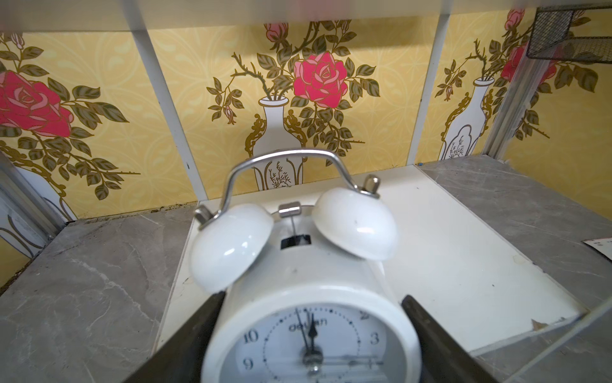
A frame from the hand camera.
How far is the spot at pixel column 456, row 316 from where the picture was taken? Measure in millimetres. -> Approx. 146 millimetres
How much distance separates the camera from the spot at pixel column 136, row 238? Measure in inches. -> Approx. 17.3 inches
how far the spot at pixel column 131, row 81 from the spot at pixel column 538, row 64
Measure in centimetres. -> Approx. 93.2 centimetres
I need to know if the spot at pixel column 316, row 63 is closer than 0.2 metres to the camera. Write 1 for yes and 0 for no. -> 0
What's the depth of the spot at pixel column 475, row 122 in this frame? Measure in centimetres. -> Approx. 63.2 centimetres
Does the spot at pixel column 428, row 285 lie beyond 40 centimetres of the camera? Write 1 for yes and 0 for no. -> 0
